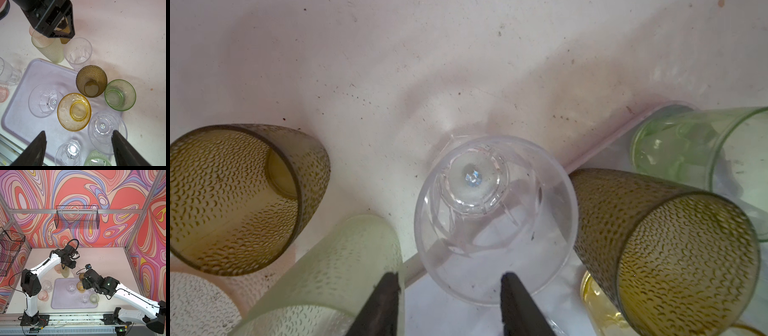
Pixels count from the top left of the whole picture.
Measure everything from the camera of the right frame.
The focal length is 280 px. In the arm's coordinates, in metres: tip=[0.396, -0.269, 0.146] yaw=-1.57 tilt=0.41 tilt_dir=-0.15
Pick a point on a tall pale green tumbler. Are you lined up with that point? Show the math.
Tall pale green tumbler: pixel (313, 303)
Spot straight below the gripper: (435, 188)
Offset right in the picture ~ -0.053 m
Offset up in the picture ~ -0.015 m
Picture right, in the arm's axes = (cos(yaw), sin(yaw)) = (cos(-1.57), sin(-1.57)) = (0.001, -1.000)
Picture up, in the arm's axes = (-sin(yaw), cos(yaw)) = (1.000, 0.001)
Move = offset right * picture right + offset up * picture up = -0.053 * (0.001, -1.000) + (-0.015) * (1.000, 0.001) = (-0.015, 0.053) m
Target = tip + move = (0.396, -0.269) + (-0.015, 0.053) = (0.381, -0.216) m
Length of the move = sqrt((-0.015)**2 + 0.053**2) = 0.055 m
Lined up (within 0.02 m)? 0.055 >= 0.02, so no
